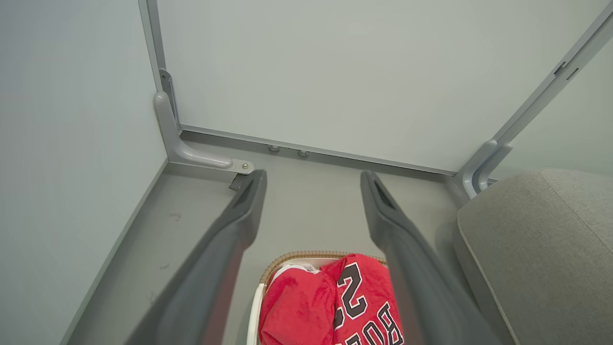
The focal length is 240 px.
How much is the distance from the jersey at (364, 297) to pixel (284, 52)? (Unit: cm) Format: JSON Answer: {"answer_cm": 52.3}
How much is the distance from pixel (94, 39) to pixel (467, 18)? (Unit: cm) Format: JSON Answer: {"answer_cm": 67.0}
How much is the distance from pixel (255, 268) to pixel (243, 42)? (Unit: cm) Format: JSON Answer: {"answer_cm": 50.6}
How much is the distance from pixel (472, 170) to pixel (198, 154)? (Unit: cm) Format: JSON Answer: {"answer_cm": 87.5}
